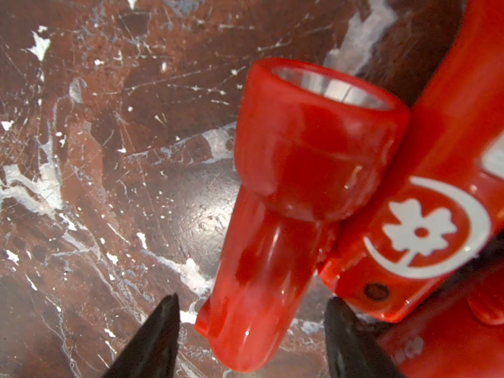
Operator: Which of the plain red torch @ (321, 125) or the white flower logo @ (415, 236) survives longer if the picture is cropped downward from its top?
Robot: the white flower logo
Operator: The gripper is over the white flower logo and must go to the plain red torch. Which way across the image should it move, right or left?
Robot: left
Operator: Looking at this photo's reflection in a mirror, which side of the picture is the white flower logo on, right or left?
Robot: left
